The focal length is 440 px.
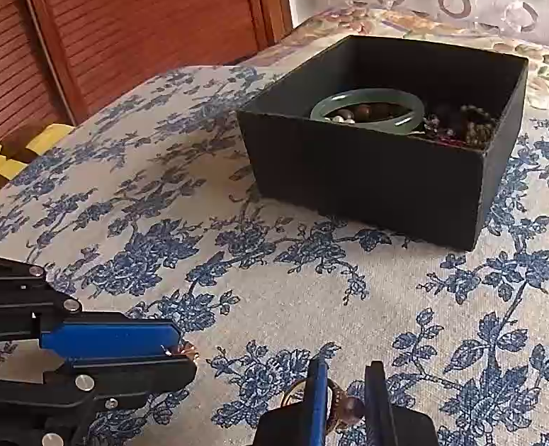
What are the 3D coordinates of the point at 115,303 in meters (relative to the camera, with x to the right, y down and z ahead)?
(-0.086, 0.041, 0.220)

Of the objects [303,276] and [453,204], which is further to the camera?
[303,276]

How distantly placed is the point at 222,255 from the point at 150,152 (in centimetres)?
15.1

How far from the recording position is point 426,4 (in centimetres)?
184.7

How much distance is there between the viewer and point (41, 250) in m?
0.276

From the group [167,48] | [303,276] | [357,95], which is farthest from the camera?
[167,48]

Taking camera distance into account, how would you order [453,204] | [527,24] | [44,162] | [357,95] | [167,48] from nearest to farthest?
1. [453,204]
2. [357,95]
3. [44,162]
4. [167,48]
5. [527,24]

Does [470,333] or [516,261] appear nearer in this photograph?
[470,333]

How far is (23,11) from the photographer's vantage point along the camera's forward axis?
74.6 cm

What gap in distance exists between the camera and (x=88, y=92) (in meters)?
0.923

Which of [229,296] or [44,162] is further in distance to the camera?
[44,162]

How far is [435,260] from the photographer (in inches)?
7.65

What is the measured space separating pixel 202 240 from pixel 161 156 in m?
0.118

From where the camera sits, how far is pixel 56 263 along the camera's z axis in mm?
261

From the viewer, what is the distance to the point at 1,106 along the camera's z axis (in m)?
0.778

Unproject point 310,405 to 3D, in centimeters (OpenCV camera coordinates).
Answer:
(0.8, 4.2, 9.4)

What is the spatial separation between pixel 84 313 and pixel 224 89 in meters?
0.292

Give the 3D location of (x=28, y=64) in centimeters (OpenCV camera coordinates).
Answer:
(-54.7, -35.3, 80.1)

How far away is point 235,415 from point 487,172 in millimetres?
143

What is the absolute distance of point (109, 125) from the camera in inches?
16.23

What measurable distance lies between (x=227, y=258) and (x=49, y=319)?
9.8 centimetres

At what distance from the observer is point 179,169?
30.5 cm

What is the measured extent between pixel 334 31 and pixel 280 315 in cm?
124.7
